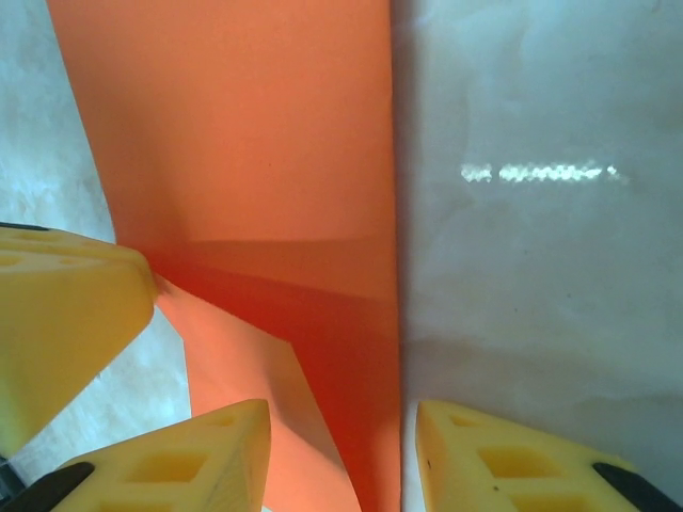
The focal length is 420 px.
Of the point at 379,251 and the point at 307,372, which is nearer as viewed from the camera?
the point at 379,251

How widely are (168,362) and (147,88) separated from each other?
10.1 centimetres

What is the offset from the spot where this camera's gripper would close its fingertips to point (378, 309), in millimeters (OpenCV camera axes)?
(8, -24, 3)

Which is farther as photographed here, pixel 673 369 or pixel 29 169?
pixel 29 169

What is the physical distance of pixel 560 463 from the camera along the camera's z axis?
6.3 cm

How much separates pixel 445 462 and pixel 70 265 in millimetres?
80

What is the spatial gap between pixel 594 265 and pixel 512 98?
3.2cm

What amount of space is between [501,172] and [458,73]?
0.79 inches

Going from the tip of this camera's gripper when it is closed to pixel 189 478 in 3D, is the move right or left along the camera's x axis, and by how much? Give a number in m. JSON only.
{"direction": "left", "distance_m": 0.027}

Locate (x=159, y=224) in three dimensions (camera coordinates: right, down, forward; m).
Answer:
(-0.060, -0.012, 0.138)

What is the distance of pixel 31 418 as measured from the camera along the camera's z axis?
71 millimetres

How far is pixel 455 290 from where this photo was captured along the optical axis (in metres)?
0.086

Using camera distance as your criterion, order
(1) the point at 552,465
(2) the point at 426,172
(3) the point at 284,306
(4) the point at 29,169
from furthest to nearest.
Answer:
(4) the point at 29,169, (3) the point at 284,306, (2) the point at 426,172, (1) the point at 552,465

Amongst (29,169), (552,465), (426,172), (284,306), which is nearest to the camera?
(552,465)

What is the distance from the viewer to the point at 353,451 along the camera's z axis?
111 mm

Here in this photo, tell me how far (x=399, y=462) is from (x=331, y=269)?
50 millimetres

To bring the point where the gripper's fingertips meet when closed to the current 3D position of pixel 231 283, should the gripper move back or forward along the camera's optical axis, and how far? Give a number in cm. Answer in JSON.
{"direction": "forward", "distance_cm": 3.1}

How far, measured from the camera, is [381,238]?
0.303ft

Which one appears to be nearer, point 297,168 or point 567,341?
point 567,341

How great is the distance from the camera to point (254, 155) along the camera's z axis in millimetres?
108

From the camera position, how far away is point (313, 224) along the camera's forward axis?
102 mm

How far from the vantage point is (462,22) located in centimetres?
7.5

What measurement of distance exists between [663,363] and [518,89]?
51 millimetres

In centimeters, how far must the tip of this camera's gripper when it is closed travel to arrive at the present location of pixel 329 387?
1.8

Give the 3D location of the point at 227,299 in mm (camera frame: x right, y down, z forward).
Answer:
(-34, 12, 127)

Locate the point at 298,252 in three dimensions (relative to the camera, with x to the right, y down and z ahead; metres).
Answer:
(-0.011, -0.002, 0.107)

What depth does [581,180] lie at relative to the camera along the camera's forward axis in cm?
6.8
